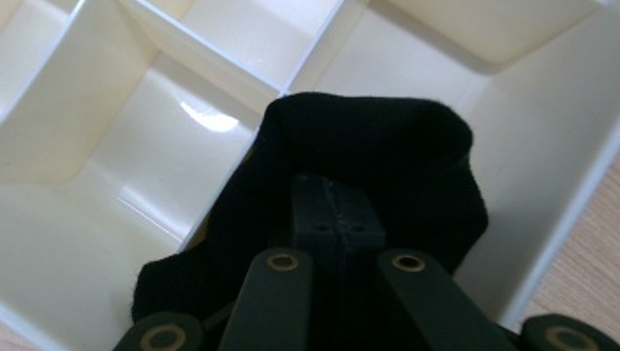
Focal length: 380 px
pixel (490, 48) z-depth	14 cm
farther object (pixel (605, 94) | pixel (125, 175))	pixel (125, 175)
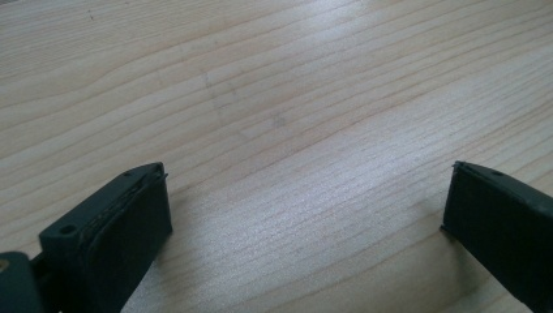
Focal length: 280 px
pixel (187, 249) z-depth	9 cm
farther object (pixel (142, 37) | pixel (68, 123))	pixel (142, 37)
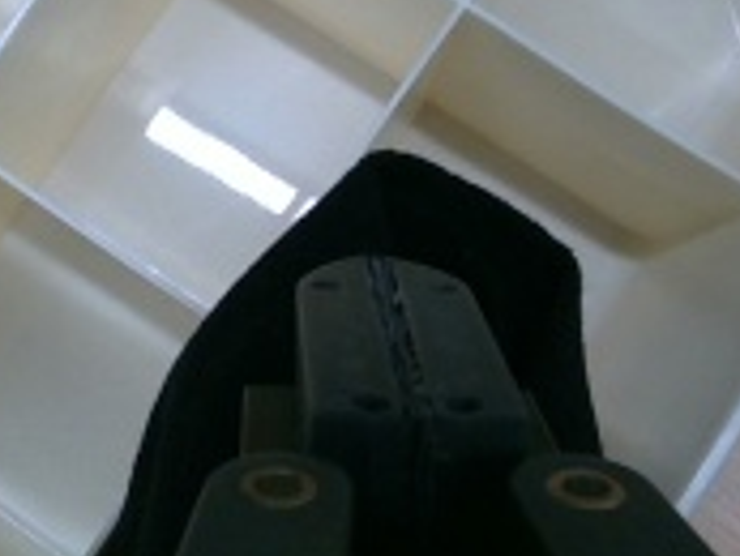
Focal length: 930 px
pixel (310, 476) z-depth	7 cm
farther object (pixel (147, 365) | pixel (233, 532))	pixel (147, 365)
